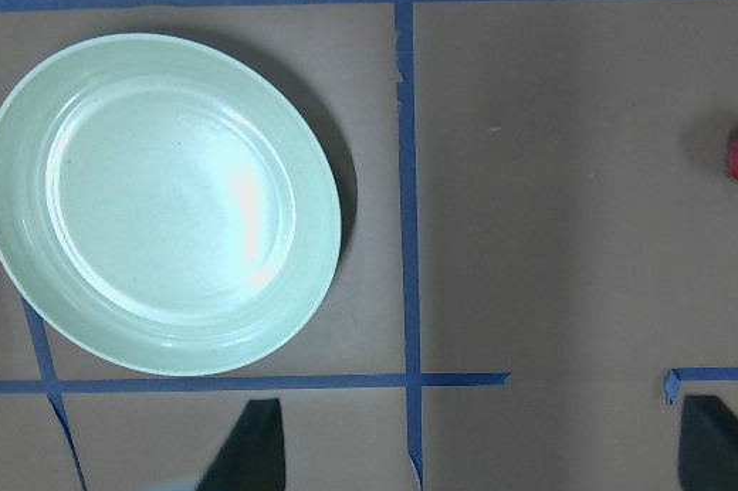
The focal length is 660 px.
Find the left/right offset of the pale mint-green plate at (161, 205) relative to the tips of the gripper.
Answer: 175 millimetres left
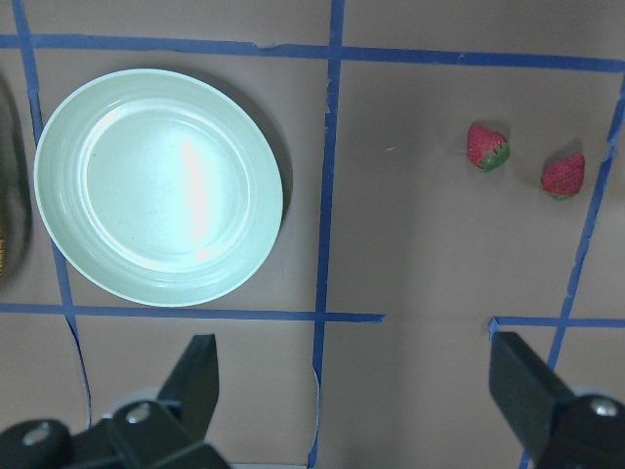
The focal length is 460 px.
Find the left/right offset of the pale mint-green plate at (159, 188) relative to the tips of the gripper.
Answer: 153 millimetres left
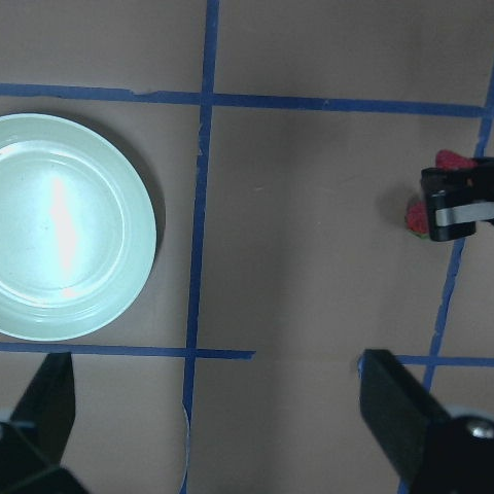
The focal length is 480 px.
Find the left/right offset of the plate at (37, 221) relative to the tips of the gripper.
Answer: 145 millimetres left
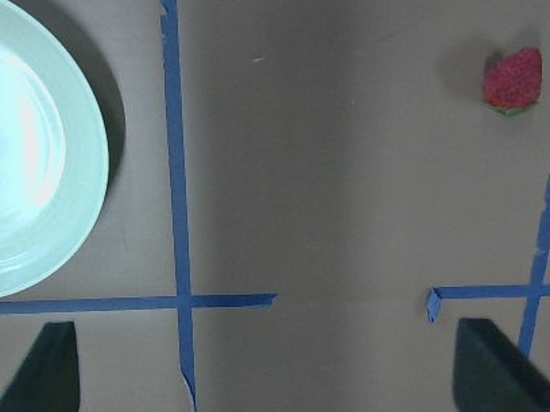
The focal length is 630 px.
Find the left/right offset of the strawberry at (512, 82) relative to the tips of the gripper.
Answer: 145 millimetres right
